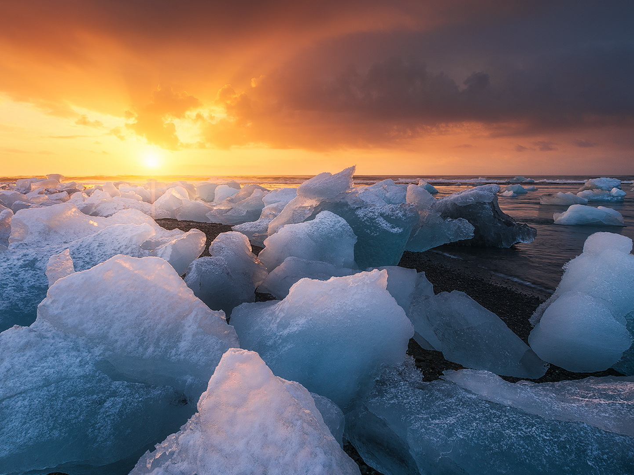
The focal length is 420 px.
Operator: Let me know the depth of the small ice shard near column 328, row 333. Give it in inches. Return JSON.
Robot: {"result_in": 61.2}
